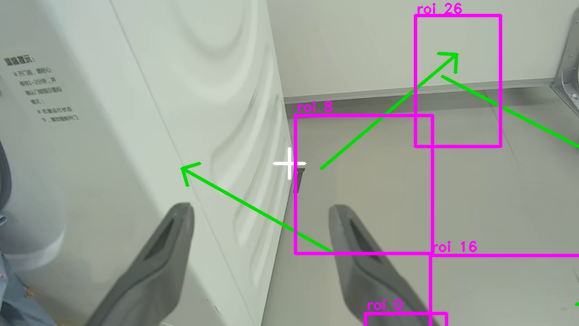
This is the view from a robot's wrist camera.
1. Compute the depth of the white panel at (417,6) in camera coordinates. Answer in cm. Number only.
73.9
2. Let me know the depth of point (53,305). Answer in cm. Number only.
42.3
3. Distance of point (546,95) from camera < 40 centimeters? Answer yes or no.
No.
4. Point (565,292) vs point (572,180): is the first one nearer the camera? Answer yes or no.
Yes.
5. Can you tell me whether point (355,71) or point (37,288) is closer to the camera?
point (37,288)
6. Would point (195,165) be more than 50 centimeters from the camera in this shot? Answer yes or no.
No.
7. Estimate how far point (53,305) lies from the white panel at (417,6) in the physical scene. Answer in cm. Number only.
82.4
